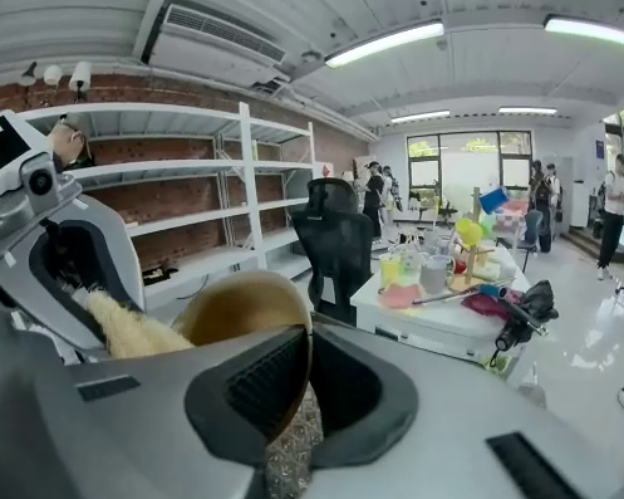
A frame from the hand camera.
Find which of the point at (176, 185) and the point at (411, 254) lies farther from the camera. the point at (176, 185)
Find which of the point at (183, 278) and the point at (279, 155) lies farther from the camera. the point at (279, 155)
Find which of the point at (421, 283) and the point at (204, 258) lies farther from the camera. the point at (204, 258)
Estimate, in the real 3D scene, the distance from the point at (183, 278) to the point at (204, 258). 0.42 m
So how far away from us is the point at (234, 180) in this picture? 2.01 m
